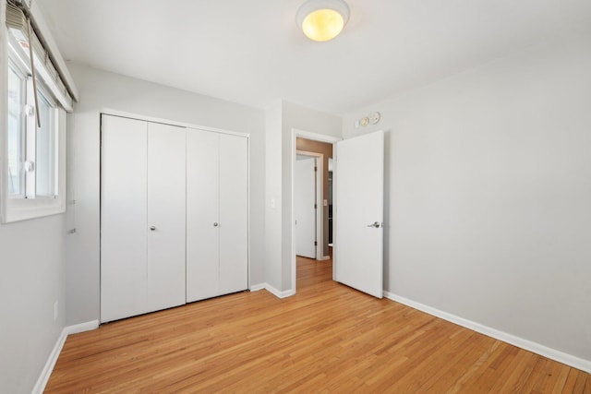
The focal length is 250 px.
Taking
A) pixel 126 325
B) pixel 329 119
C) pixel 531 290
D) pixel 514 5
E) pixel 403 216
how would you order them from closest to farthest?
pixel 514 5 → pixel 531 290 → pixel 126 325 → pixel 403 216 → pixel 329 119

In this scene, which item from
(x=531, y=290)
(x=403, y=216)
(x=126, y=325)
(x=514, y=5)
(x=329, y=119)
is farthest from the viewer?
(x=329, y=119)

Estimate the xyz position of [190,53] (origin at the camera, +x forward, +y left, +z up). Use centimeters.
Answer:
(210, 90, 123)

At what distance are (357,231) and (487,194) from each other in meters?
1.45

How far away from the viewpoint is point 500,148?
215cm

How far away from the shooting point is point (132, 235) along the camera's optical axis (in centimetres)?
249

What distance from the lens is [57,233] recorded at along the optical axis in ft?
6.54

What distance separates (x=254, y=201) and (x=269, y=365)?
1920 millimetres

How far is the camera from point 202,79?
2.55 meters

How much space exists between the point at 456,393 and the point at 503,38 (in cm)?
255

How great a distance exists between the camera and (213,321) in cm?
245

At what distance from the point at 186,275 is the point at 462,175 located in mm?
3094

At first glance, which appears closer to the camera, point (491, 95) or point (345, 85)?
point (491, 95)

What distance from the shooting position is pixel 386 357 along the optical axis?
1.90 metres

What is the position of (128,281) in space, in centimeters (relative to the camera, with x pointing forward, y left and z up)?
(246, 167, -85)

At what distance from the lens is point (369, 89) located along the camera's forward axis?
276cm

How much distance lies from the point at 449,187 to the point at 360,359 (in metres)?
1.81

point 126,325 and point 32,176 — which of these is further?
point 126,325

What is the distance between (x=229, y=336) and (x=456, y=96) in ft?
10.3

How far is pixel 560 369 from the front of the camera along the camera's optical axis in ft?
5.80

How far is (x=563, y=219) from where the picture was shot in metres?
1.84

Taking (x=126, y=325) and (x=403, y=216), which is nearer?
(x=126, y=325)

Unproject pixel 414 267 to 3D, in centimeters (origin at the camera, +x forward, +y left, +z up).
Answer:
(278, -134, -79)
